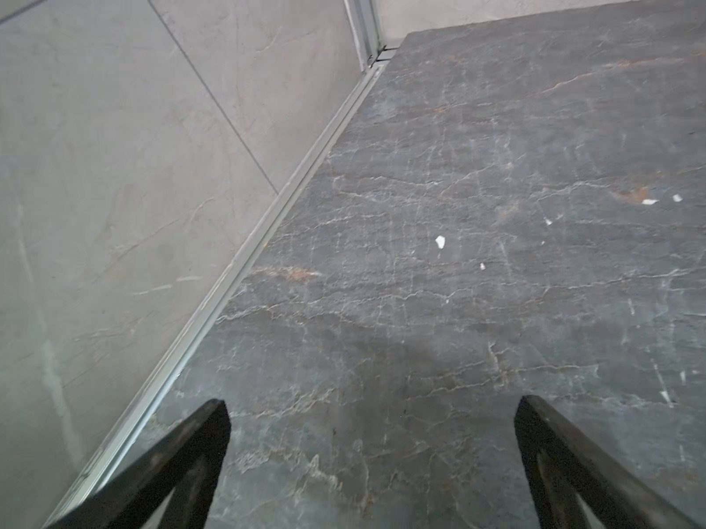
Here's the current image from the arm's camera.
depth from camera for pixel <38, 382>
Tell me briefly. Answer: The z-distance from the camera to pixel <38, 382> is 9.3 inches.
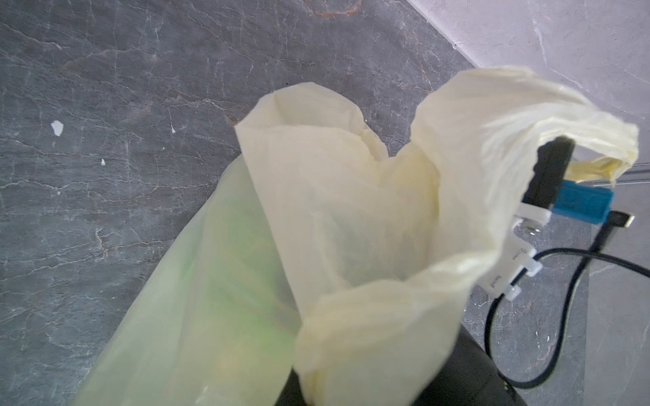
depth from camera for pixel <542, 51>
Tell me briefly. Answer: The z-distance from the camera to pixel <542, 51> is 14.6 inches.
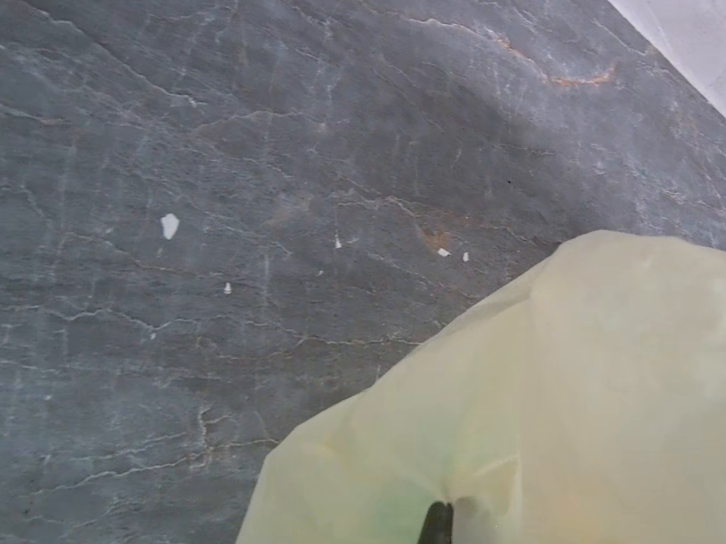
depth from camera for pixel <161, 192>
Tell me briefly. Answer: The z-distance from the camera to pixel <161, 192> is 8.3 inches.
